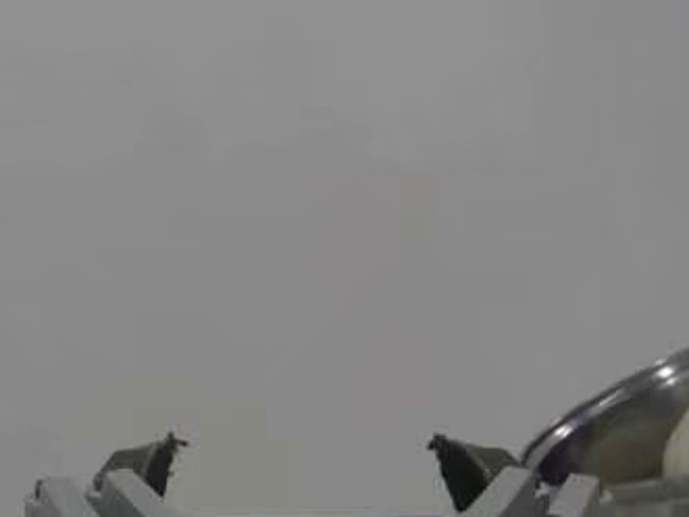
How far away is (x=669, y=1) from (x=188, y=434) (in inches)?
25.92

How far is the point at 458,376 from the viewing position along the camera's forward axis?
65.8 centimetres

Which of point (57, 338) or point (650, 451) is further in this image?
point (57, 338)

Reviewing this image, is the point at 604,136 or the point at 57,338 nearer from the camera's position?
the point at 57,338

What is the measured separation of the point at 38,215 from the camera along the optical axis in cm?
62.4

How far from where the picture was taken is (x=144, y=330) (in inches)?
24.63

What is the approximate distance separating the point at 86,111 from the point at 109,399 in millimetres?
276

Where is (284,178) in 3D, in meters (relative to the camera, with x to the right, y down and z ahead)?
(-0.060, -0.077, 0.666)

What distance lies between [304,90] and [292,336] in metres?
0.24

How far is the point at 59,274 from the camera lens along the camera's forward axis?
0.62 meters

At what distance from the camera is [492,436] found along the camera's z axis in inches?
25.79

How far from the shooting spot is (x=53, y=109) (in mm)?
640

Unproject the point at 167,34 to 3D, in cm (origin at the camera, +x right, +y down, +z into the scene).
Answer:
(-17.6, -22.1, 67.2)

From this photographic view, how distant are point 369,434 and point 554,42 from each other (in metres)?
0.43

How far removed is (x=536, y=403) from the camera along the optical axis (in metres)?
0.67

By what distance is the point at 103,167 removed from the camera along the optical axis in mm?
640

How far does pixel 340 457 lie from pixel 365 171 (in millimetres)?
273

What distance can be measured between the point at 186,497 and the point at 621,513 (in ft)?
1.38

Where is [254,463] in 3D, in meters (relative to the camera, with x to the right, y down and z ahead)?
(-0.084, 0.191, 0.624)

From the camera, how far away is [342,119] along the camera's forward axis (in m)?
0.68

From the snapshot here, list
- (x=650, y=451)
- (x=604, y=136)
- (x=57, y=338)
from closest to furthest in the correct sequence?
(x=650, y=451)
(x=57, y=338)
(x=604, y=136)

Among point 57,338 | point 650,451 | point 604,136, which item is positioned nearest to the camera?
point 650,451
